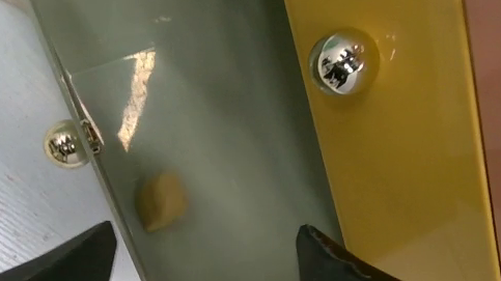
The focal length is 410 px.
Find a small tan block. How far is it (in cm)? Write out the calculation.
Position in the image: (161, 202)
Edges: (138, 212), (184, 189)
Span in the image = √((184 − 138)² + (212 − 189)²) = 51 px
Actual span ≈ 3.0 cm
Distance from the camera = focal length × actual span / span in the image = 410 × 3.0 / 51 = 24.1 cm
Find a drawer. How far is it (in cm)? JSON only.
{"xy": [400, 141], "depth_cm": 14.2}
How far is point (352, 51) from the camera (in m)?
0.131
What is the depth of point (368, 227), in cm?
17.7
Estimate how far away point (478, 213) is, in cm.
13.0
